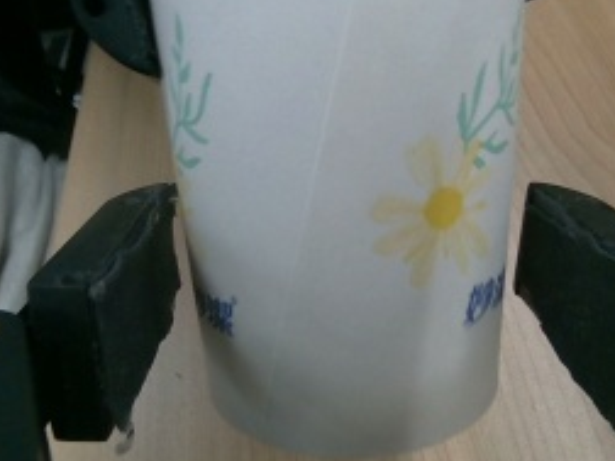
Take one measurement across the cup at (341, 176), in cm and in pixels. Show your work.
Real span ≈ 5.2 cm
Endpoints: (176, 176), (513, 176)
Apparent span = 513 - 176 = 337 px
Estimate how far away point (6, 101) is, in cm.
31.3
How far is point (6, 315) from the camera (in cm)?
6.7
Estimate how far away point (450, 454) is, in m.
0.172
